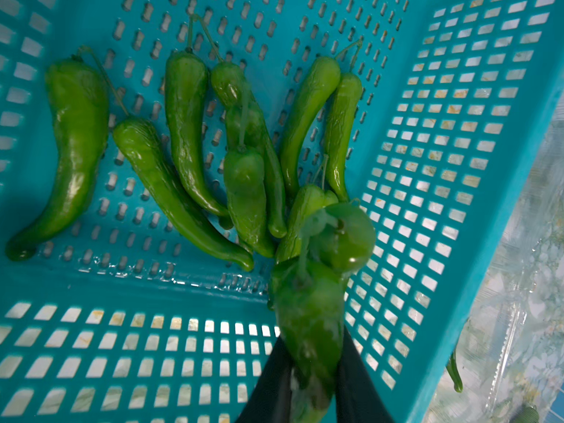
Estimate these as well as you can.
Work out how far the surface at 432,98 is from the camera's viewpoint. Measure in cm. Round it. 18 centimetres.
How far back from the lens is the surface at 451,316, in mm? 139 millimetres.
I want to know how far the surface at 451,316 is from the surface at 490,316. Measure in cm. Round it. 32 centimetres.
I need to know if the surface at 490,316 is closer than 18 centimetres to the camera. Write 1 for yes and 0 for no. 0
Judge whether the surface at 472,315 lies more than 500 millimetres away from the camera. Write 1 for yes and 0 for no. 0
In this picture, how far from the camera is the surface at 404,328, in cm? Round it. 16 centimetres.
